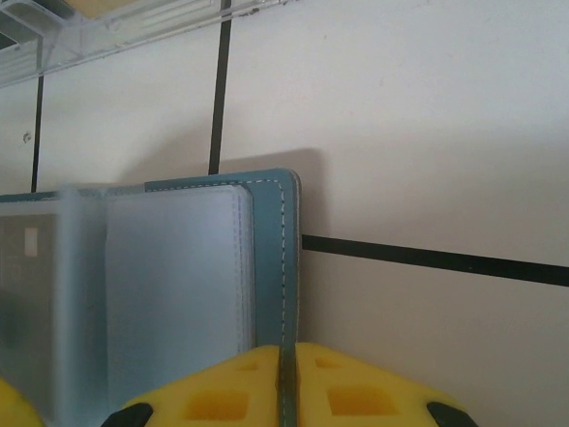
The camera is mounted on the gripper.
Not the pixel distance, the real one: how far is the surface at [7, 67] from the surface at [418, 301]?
20.3 cm
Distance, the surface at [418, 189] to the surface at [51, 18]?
15.4 cm
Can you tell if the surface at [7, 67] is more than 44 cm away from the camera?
no
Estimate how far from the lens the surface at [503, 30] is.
8.3 cm
